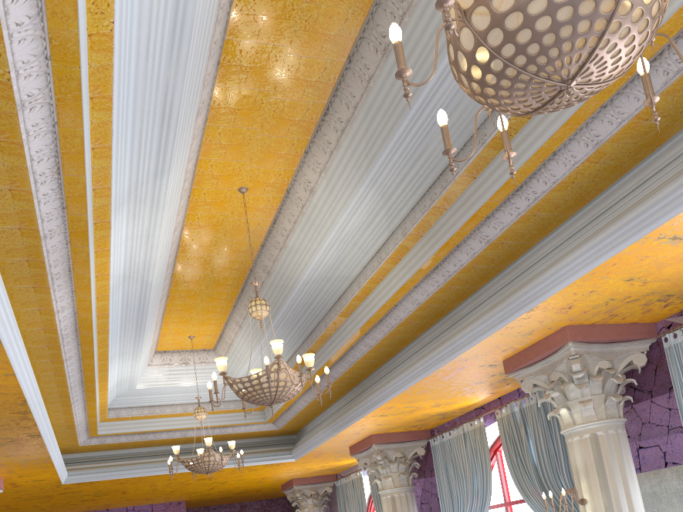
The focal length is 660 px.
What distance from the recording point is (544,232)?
565cm

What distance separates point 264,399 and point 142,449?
660 cm

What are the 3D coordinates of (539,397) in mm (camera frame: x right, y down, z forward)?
(2380, 1660, 7856)

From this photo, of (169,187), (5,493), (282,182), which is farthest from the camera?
(5,493)

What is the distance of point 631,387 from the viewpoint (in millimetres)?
6775

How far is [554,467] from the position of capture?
7544mm

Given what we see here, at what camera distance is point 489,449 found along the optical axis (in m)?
9.74

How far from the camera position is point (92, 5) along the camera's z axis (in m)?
3.38

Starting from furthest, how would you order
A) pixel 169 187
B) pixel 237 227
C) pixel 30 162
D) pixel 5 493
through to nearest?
pixel 5 493
pixel 237 227
pixel 169 187
pixel 30 162

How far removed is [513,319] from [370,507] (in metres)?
9.46

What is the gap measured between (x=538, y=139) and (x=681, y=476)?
368 cm

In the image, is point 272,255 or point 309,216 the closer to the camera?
point 309,216

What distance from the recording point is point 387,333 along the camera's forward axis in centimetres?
740

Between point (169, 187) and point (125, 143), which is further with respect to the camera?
point (169, 187)

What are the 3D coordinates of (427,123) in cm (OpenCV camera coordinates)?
(62, -90, 523)

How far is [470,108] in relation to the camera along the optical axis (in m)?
5.01

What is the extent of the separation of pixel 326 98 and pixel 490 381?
3.95 metres

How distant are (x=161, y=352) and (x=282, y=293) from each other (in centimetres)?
330

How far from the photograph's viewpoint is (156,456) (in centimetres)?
1120

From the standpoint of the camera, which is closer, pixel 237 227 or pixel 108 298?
pixel 108 298

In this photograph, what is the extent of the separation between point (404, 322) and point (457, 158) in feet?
7.62

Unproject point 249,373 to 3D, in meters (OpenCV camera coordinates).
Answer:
(-1.44, 1.80, 10.28)

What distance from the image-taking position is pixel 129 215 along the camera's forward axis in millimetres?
5614
